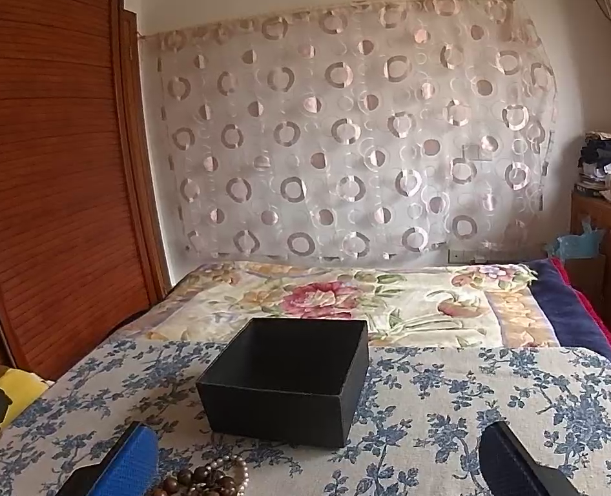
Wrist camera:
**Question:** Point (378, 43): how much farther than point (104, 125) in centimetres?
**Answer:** approximately 72 cm

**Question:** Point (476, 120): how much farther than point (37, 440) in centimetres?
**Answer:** approximately 163 cm

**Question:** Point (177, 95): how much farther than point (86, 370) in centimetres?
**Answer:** approximately 178 cm

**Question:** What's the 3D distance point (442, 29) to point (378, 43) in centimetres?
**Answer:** approximately 36 cm

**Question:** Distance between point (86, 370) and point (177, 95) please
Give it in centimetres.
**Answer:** approximately 215 cm

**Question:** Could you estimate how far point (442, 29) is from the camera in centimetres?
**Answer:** approximately 186 cm

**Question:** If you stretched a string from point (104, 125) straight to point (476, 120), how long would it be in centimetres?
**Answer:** approximately 178 cm

